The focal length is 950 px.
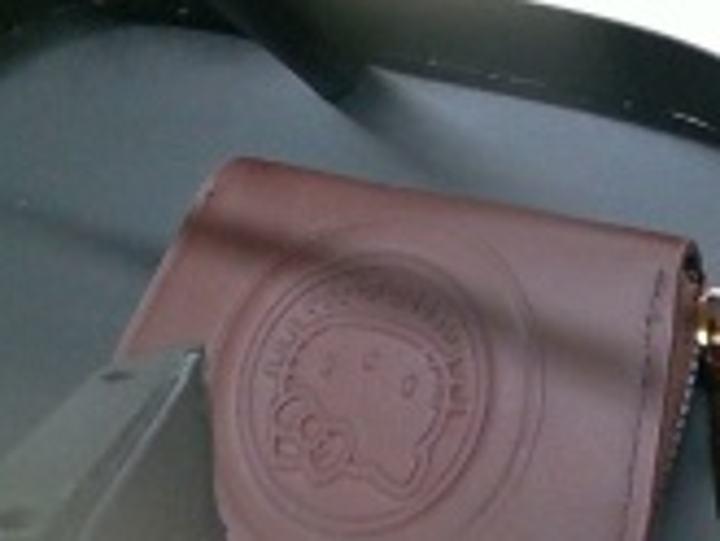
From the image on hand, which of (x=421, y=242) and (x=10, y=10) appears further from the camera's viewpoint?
(x=10, y=10)

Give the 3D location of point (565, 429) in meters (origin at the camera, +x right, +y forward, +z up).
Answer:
(0.031, 0.139, -0.024)

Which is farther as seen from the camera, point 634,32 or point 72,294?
point 72,294

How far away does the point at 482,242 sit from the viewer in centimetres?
15.8

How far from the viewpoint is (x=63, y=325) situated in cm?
23.8

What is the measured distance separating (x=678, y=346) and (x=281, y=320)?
0.069m

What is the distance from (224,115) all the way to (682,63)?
0.381 feet

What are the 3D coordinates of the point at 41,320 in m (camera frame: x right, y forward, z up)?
(-0.078, 0.243, -0.013)

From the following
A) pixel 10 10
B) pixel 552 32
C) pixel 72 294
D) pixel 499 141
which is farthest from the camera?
pixel 10 10

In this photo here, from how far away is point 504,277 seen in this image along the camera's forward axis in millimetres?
153

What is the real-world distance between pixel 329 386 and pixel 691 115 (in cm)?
8.2

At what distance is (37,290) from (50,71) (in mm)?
65

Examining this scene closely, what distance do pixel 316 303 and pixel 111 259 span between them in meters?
0.088

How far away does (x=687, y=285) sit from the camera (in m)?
0.144

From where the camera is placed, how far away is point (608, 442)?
13.6 cm

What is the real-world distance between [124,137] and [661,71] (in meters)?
0.141

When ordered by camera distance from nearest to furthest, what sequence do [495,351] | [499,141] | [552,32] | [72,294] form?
[495,351] < [552,32] < [499,141] < [72,294]

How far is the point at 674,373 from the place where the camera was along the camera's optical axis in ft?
0.453

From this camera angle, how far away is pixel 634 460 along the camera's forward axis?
13.3 cm

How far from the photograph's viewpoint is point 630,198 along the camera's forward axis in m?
0.174

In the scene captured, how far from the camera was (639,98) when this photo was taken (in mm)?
176

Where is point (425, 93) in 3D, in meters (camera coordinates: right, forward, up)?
(0.015, 0.207, 0.038)
